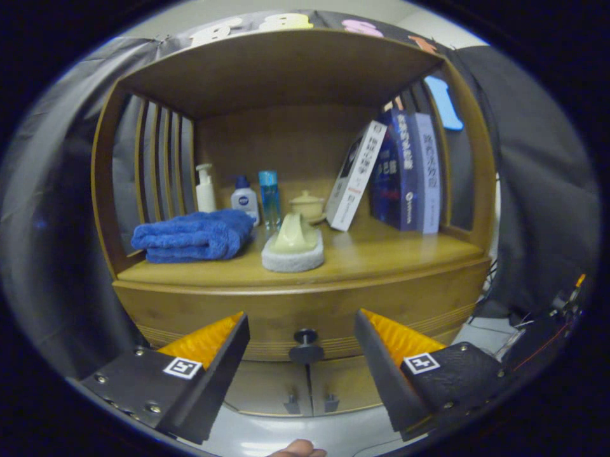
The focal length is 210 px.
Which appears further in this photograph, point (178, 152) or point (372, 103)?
point (372, 103)

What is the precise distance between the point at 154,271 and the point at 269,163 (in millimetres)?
407

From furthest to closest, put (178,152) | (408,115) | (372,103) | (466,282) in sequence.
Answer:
(372,103), (178,152), (408,115), (466,282)

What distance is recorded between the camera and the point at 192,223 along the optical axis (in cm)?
26.0

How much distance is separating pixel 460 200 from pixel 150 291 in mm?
902

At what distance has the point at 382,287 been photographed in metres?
0.195

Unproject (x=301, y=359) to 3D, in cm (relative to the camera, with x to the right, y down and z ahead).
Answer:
(-0.3, 15.1, 17.1)

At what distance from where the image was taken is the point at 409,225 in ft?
1.152

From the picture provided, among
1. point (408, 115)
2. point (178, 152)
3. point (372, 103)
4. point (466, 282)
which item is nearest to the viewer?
point (466, 282)

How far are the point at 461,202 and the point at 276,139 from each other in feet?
2.253

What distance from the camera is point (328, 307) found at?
19.8 centimetres

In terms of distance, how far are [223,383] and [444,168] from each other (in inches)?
16.31

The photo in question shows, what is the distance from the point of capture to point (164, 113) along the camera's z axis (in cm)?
30.3

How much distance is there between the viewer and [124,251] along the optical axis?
22.1 centimetres

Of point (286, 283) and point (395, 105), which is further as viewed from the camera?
point (395, 105)

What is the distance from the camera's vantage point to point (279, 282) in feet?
0.674

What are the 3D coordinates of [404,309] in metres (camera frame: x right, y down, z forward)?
(0.115, 0.106, 0.203)

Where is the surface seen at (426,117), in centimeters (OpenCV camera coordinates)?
(22.0, -23.6, 27.8)

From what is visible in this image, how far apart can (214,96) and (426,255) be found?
0.545 meters

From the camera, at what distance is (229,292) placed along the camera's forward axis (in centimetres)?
19.3

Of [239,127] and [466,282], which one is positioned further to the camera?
[239,127]

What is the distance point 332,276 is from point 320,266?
0.089 feet

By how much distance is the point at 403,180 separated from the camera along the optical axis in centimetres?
33.2
